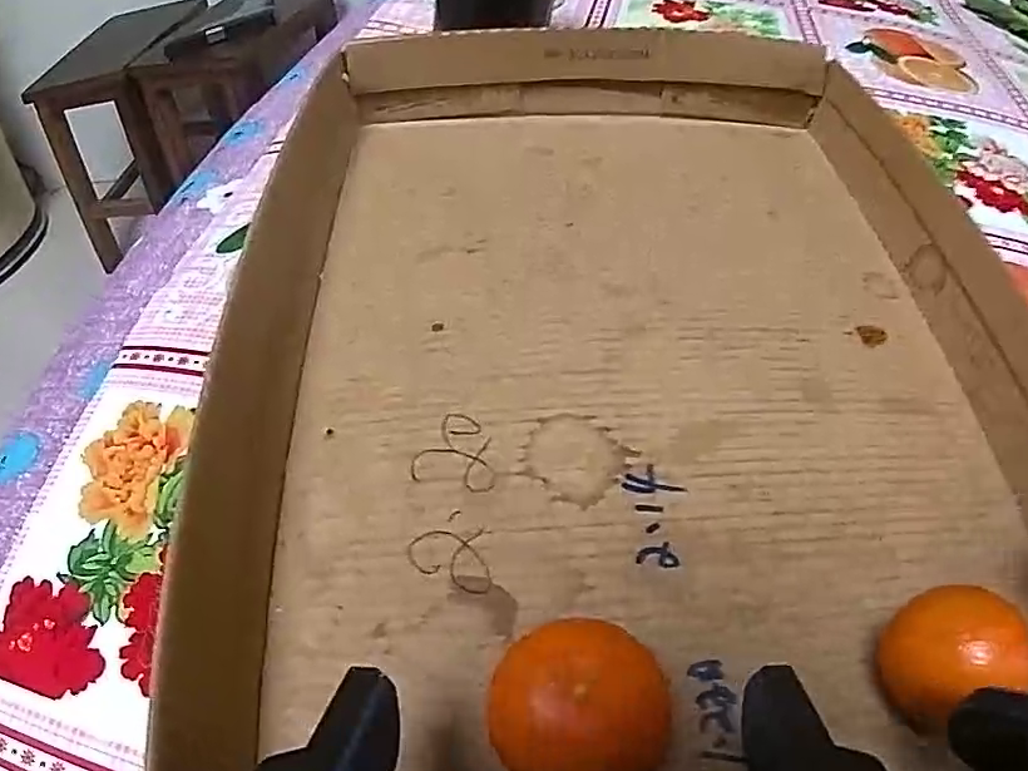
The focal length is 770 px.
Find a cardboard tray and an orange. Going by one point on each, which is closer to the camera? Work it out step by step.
Cardboard tray: at (533, 271), depth: about 22.9 cm
Orange: at (576, 695), depth: about 12.7 cm
Comparison: 12.7 < 22.9
Closer to the camera: orange
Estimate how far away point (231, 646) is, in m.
0.143
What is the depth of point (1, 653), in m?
0.152
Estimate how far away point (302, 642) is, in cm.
15.9
